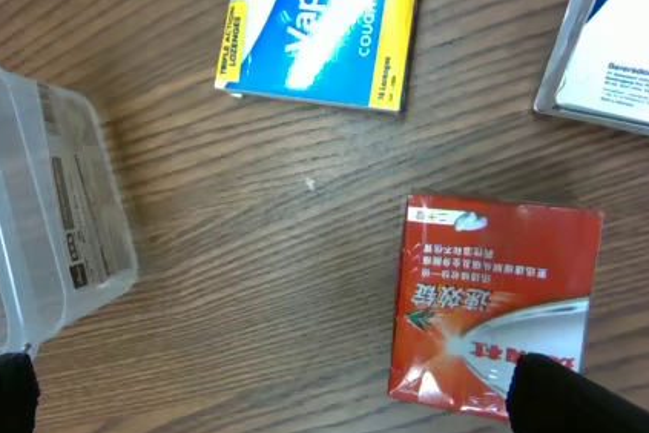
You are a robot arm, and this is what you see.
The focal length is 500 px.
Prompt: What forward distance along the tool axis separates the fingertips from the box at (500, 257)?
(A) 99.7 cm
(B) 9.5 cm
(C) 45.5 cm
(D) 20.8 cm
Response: B

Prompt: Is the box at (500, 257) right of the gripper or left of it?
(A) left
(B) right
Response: B

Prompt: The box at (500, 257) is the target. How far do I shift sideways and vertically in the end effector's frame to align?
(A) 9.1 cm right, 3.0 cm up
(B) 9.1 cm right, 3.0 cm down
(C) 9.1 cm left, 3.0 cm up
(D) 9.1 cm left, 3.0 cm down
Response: B

